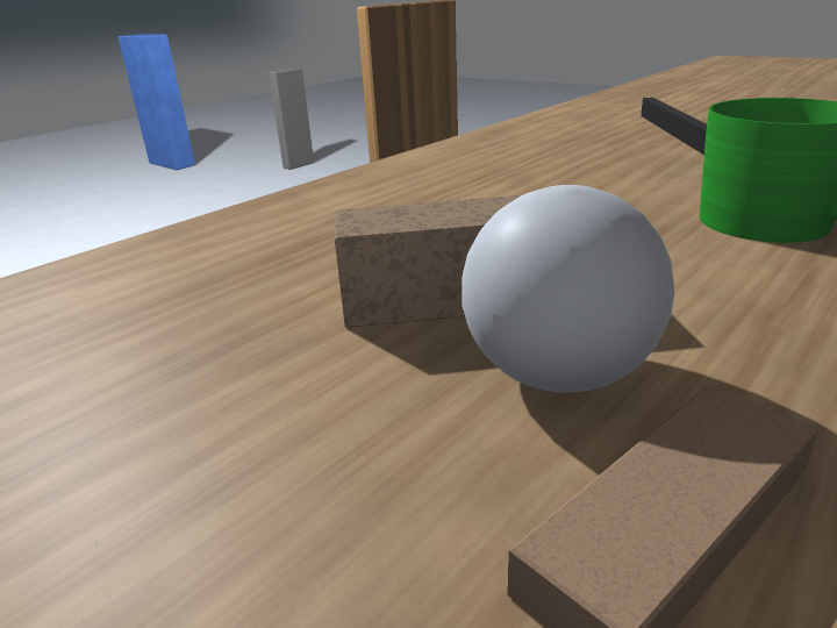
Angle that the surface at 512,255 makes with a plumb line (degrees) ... 40
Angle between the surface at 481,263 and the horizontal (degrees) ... 63
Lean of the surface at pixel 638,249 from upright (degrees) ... 40
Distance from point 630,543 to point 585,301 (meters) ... 0.06
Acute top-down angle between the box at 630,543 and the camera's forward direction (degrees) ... 50
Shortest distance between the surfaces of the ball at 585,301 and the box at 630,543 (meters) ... 0.02
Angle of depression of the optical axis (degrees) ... 28
